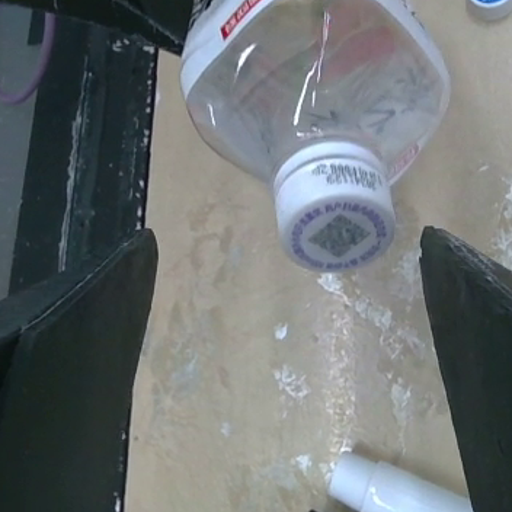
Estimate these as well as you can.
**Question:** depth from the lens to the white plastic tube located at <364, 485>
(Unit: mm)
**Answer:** Maybe 300 mm.

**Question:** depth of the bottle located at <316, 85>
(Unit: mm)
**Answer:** Maybe 156 mm.

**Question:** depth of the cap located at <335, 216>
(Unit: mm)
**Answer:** Maybe 136 mm.

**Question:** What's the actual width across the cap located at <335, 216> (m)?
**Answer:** Maybe 0.028 m.

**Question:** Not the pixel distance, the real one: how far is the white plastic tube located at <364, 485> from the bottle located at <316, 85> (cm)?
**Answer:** Around 23.9 cm.

